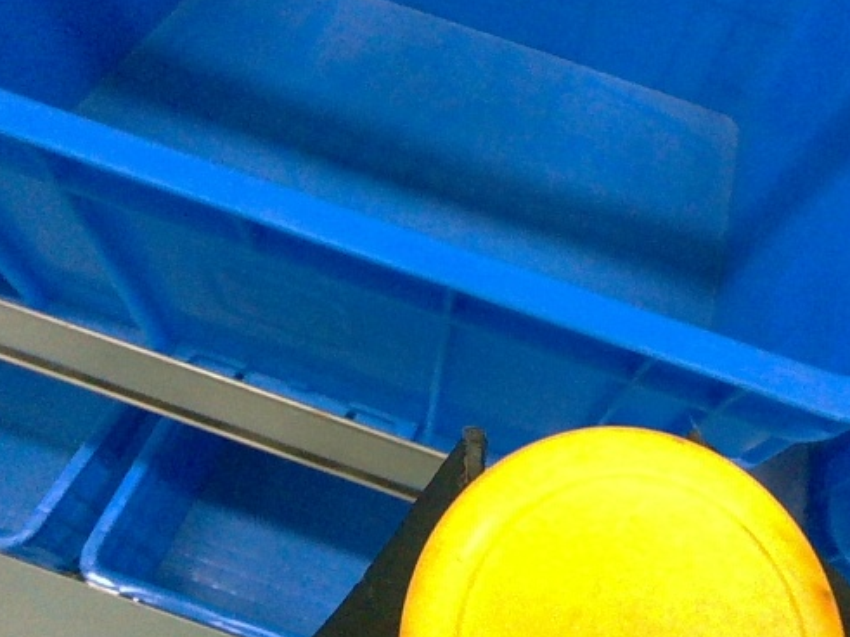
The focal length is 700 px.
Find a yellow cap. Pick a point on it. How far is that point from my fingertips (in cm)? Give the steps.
Where the fingertips would meet: at (578, 464), depth ≈ 10.1 cm
Yellow cap: at (618, 565), depth ≈ 6.4 cm
Ahead = object depth − fingertip depth = 6.4 − 10.1 = -3.7 cm
Right of the fingertips ≈ 0.0 cm
Down from the fingertips ≈ 0.1 cm
Straight-line distance = √(ahead² + right² + down²) = √((-3.7)² + 0.0² + 0.1²) = 3.7 cm
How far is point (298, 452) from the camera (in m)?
0.380
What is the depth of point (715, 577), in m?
0.063
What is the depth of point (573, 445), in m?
0.070
